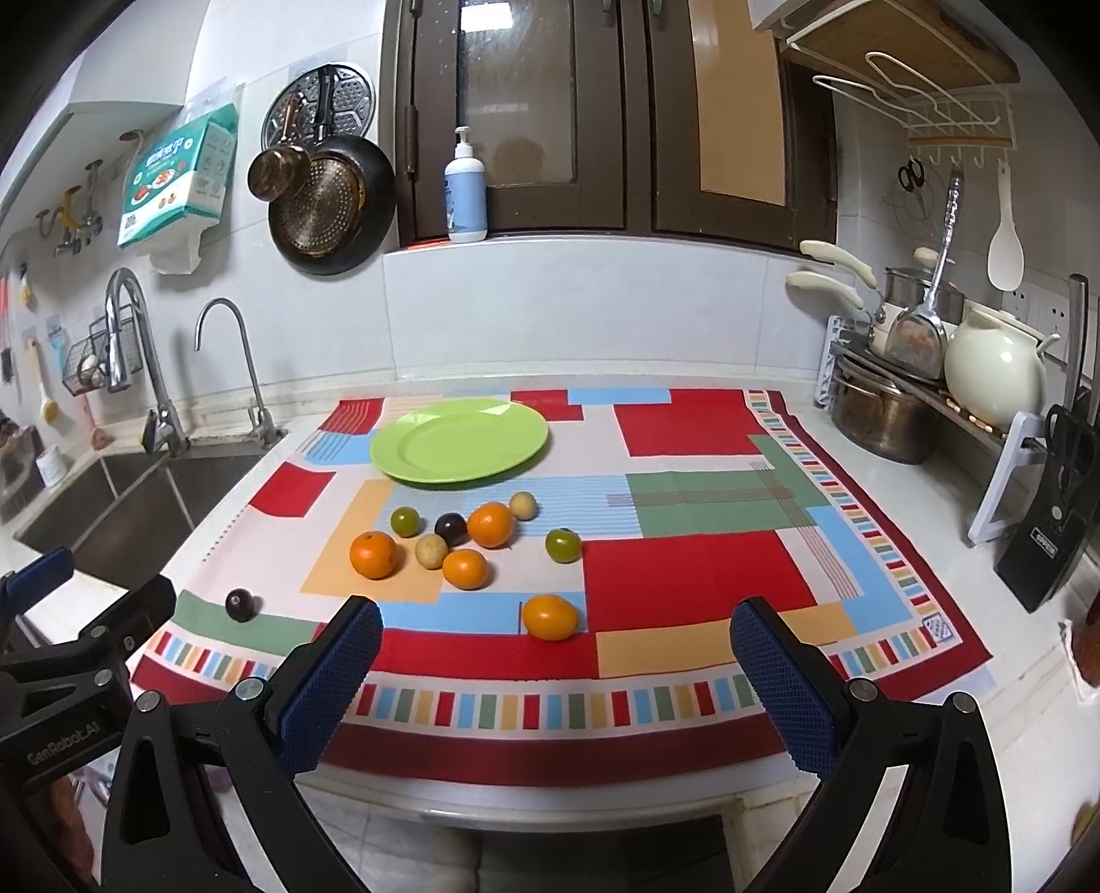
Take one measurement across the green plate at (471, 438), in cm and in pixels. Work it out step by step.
Real size ≈ 21.9 cm
Opposite edges: (370, 453), (547, 427)
Size in pixels = √((547 − 370)² + (453 − 427)²) = 179 px
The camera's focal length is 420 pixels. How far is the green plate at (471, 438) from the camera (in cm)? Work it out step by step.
Distance = focal length × real size ÷ size in pixels = 420 × 21.9 ÷ 179 = 51.4 cm
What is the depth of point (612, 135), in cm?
49.8
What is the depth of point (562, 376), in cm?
63.1
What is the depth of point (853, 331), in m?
0.55
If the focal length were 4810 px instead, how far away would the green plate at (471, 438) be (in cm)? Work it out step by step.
Distance = focal length × real size ÷ size in pixels = 4810 × 21.9 ÷ 179 = 588.5 cm
